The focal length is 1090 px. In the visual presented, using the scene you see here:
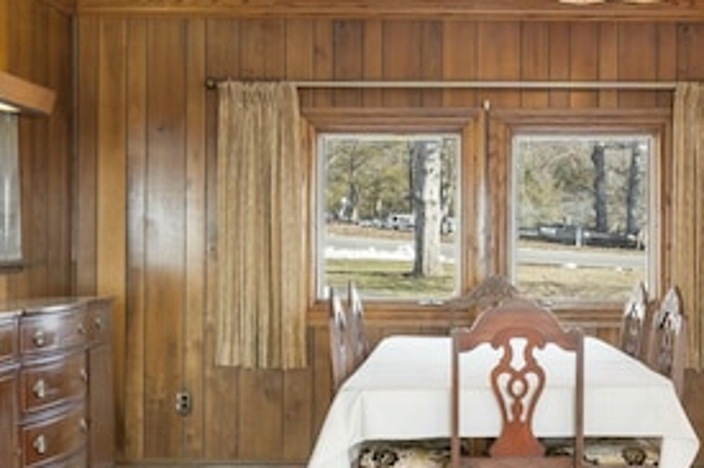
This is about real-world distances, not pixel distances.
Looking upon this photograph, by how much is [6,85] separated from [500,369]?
2776 millimetres

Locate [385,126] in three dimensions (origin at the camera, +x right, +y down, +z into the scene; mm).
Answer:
(185, -579, 5892)

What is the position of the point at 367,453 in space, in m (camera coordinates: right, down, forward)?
(0.06, 0.72, 3.61)

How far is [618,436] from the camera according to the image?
3.51 metres

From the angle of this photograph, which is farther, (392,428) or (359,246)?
(359,246)

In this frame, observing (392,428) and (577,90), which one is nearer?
(392,428)

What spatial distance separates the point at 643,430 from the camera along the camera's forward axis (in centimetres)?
341

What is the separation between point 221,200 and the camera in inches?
233

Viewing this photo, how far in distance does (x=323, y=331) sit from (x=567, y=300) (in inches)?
52.1

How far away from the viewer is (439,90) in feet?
19.2

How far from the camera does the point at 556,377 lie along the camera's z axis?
3491 mm

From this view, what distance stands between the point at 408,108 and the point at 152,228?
152 cm

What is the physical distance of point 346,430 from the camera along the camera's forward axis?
349 cm

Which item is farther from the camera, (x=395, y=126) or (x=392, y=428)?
(x=395, y=126)

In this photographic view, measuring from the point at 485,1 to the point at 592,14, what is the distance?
58 cm

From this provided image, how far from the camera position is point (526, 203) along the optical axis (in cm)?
587

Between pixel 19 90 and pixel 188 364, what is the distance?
174cm

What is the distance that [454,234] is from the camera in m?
5.91

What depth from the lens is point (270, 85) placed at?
5.85 meters

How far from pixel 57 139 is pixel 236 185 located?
94 cm

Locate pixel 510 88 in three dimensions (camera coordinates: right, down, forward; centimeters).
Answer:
(85, -78, 579)
